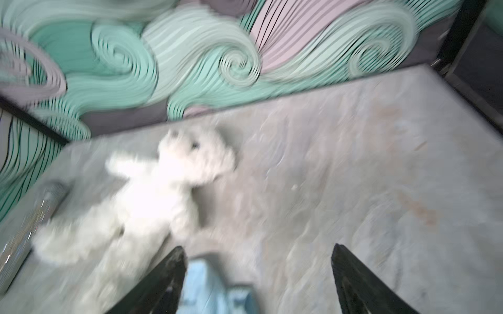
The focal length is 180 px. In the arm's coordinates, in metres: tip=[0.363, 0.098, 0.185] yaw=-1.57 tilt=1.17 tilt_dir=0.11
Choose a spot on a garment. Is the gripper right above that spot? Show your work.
Garment: pixel (207, 285)
Where the gripper would land: (292, 287)
Error right in the image ≈ -0.124 m
Error up in the image ≈ 0.005 m
Image right, in the arm's axes = (cos(yaw), sin(yaw)) = (cos(-1.57), sin(-1.57)) = (0.001, -1.000)
Image up, in the arm's axes = (-sin(yaw), cos(yaw)) = (1.000, 0.001)
Move = error right * image right + error up * image up = -0.124 * (0.001, -1.000) + 0.005 * (1.000, 0.001) = (0.005, 0.124) m
New position = tip + move = (0.363, 0.098) + (0.005, 0.124) = (0.368, 0.222) m
Distance to move = sqrt(0.005^2 + 0.124^2) = 0.124 m
Lined up (within 0.02 m)? 0.124 >= 0.02, so no
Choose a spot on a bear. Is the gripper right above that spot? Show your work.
Bear: pixel (163, 184)
Where the gripper would land: (292, 287)
Error right in the image ≈ -0.194 m
Error up in the image ≈ 0.133 m
Image right, in the arm's axes = (cos(yaw), sin(yaw)) = (cos(-1.57), sin(-1.57)) = (0.001, -1.000)
Image up, in the arm's axes = (-sin(yaw), cos(yaw)) = (1.000, 0.001)
Move = error right * image right + error up * image up = -0.194 * (0.001, -1.000) + 0.133 * (1.000, 0.001) = (0.133, 0.194) m
New position = tip + move = (0.363, 0.098) + (0.133, 0.194) = (0.496, 0.292) m
Distance to move = sqrt(0.133^2 + 0.194^2) = 0.235 m
Lined up (within 0.02 m)? 0.235 >= 0.02, so no
